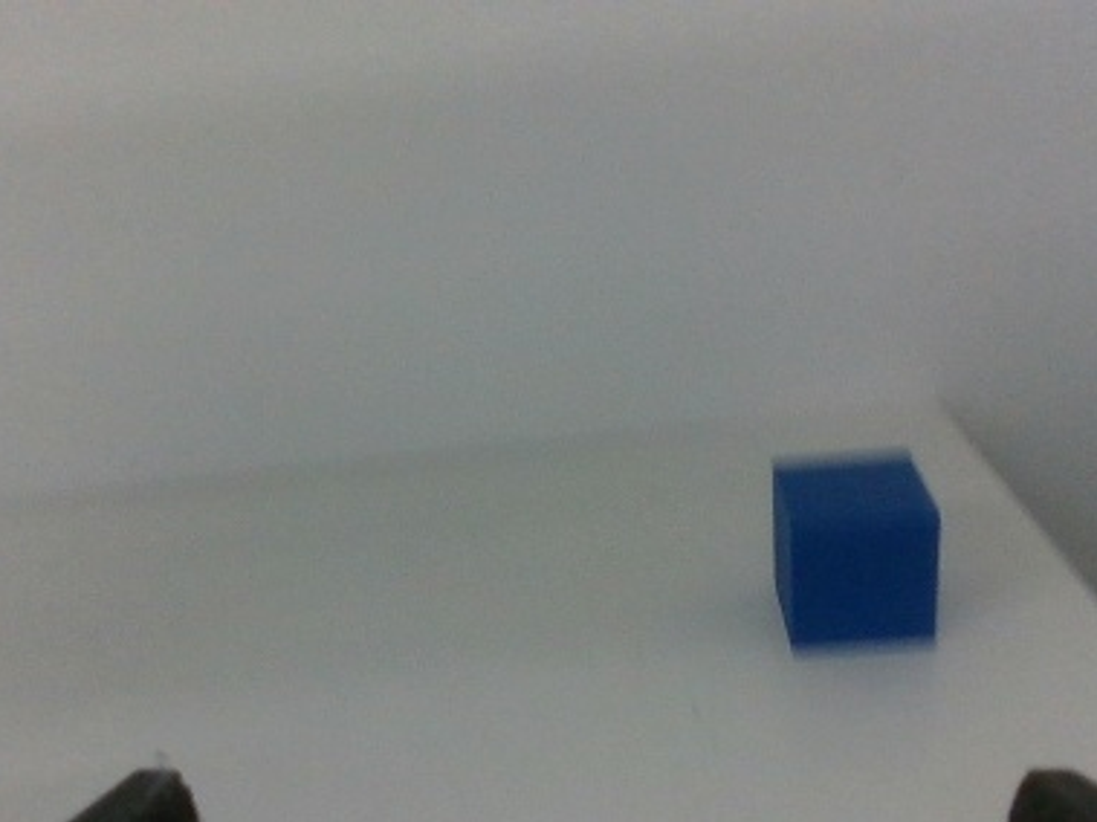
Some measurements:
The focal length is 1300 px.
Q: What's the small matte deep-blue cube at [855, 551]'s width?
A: 5.3 centimetres
